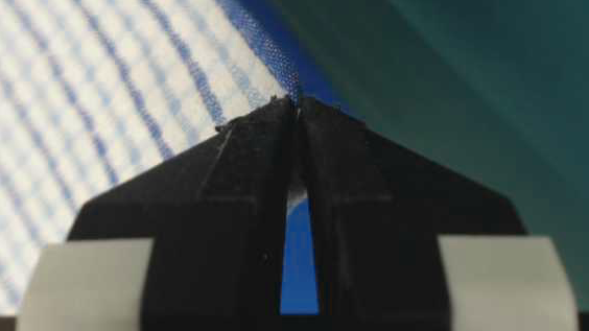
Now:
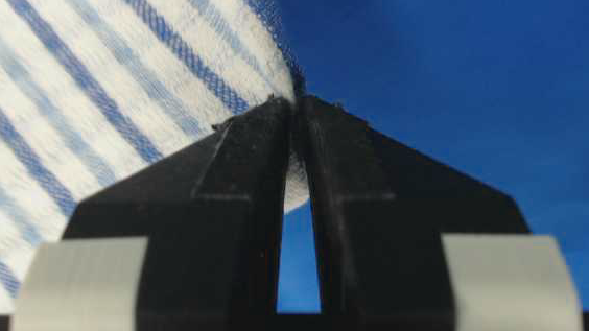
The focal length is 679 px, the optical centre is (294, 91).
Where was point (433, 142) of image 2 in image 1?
out of view
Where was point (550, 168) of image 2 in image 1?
out of view
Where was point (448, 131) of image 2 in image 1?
out of view
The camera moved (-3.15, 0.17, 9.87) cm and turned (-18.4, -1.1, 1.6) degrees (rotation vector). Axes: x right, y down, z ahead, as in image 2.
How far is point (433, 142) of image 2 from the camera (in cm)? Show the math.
Match in image 1: out of view, so can't triangulate
Depth ≈ 20.9 cm
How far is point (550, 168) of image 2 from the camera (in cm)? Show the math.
Match in image 1: out of view, so can't triangulate
Depth ≈ 20.8 cm
